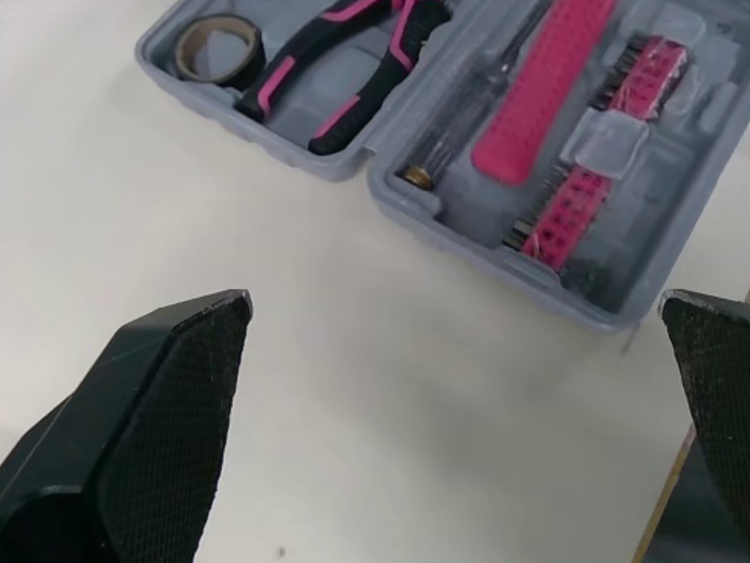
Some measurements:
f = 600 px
The segment joining the tape roll at [193, 39] and the pink dimpled-handle driver at [505, 153] has a length of 0.160 m.
The physical width of the tape roll at [193, 39] comes out to 0.044 m.
The range from the camera to the pink dimpled-handle driver at [505, 153] is 0.244 m.
